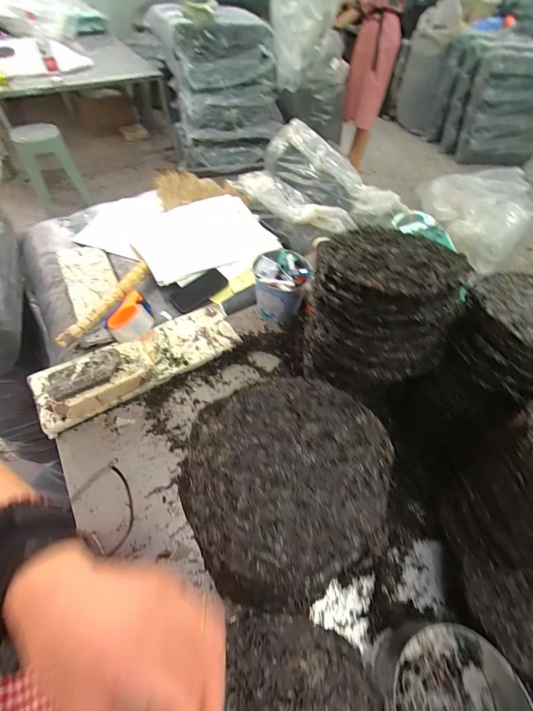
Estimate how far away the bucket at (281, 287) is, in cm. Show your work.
Edges: (281, 249), (281, 325)
Actual size across the view ≈ 21.3 cm
Size in the image = 325 − 249 = 76 px
Focal length ≈ 310 px
Depth = focal length × actual size / size in the image = 310 × 21.3 / 76 = 86.9 cm
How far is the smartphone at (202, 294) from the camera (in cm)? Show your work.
Edges: (172, 305), (225, 278)
Actual size across the view ≈ 16.9 cm
Size in the image = √((225 − 172)² + (305 − 278)²) = 59 px
Depth = focal length × actual size / size in the image = 310 × 16.9 / 59 = 88.8 cm
